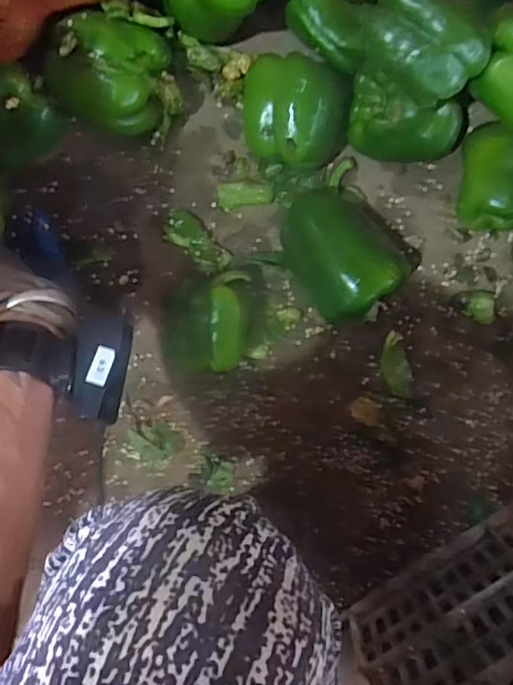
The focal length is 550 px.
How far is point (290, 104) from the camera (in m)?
0.45
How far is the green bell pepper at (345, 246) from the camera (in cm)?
50.1
